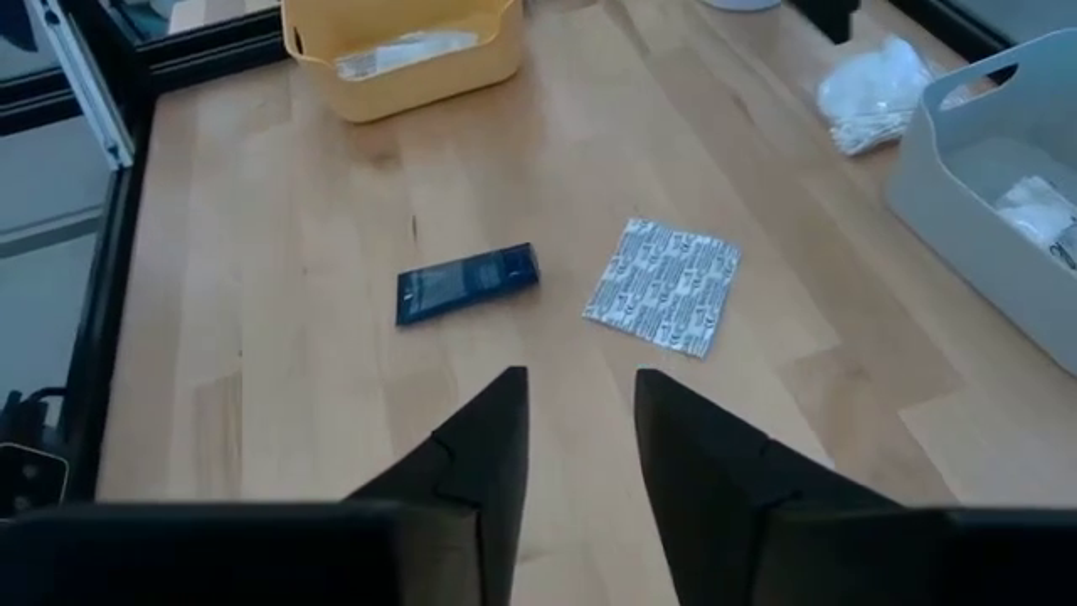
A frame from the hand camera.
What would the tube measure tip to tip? Measured along its longest side, the tube is about 4.0 inches.
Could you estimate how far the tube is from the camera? Relative to the camera, the tube sits at a depth of 14.5 inches.
